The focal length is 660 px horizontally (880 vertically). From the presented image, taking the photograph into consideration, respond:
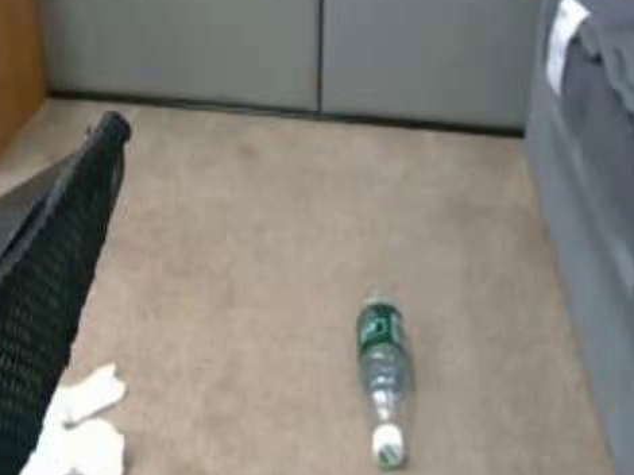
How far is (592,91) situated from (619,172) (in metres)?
0.11

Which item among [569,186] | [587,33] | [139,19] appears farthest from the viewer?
[139,19]

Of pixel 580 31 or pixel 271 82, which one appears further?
pixel 271 82

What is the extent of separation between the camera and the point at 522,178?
113.0cm

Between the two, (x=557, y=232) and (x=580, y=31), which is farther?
(x=557, y=232)

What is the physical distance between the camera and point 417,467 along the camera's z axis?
68.7 centimetres

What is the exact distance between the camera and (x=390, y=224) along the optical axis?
101.7cm

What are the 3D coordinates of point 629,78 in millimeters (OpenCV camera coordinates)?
(300, -113, 608)

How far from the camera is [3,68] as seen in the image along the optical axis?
46.38 inches

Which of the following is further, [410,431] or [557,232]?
[557,232]

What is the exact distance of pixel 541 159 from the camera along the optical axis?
1.06 m

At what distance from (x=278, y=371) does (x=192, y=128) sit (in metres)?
0.57

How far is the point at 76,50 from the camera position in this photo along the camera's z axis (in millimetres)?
1307

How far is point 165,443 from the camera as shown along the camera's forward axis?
0.72m

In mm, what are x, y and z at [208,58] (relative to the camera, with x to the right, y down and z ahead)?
(-209, -260, 1280)

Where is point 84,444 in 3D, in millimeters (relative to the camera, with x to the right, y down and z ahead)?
(-232, 155, 691)

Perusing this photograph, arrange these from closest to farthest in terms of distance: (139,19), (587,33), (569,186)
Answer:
(587,33) < (569,186) < (139,19)

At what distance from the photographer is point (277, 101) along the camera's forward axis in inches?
51.03

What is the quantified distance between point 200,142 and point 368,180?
1.037 ft

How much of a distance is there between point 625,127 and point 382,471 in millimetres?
347

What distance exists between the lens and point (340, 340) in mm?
826

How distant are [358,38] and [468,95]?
22.5 cm

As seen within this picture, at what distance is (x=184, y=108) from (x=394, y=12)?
0.44 metres
